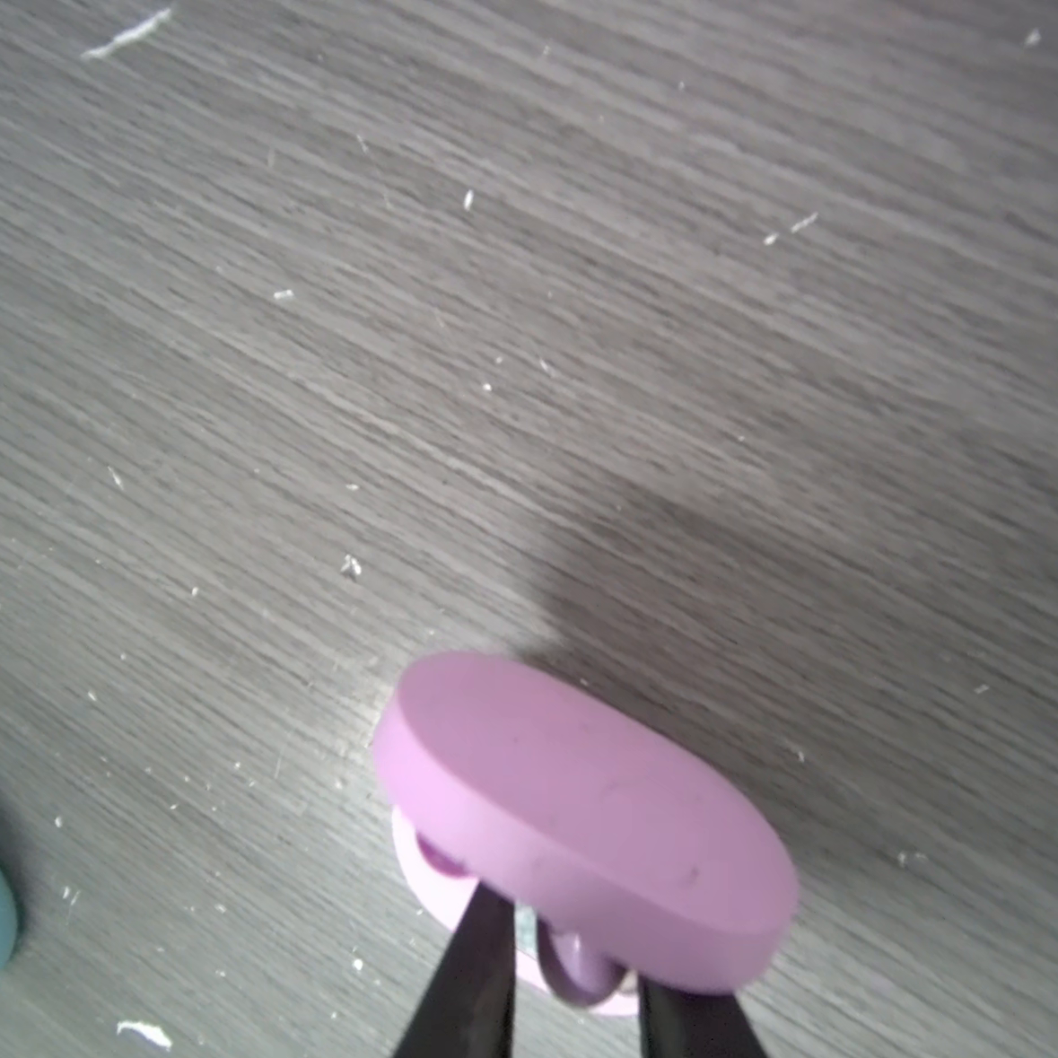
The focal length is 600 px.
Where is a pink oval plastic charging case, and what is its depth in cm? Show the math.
Pixel: (542, 798)
Edge pixels: (372, 747), (788, 925)
Size in the image = √((788 − 372)² + (925 − 747)²) = 452 px
Physical size ≈ 5.7 cm
Distance from the camera = focal length × physical size ÷ size in the image = 600 × 5.7 ÷ 452 = 7.6 cm
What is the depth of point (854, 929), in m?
0.111
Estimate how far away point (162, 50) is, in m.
0.125
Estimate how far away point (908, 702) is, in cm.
10.6
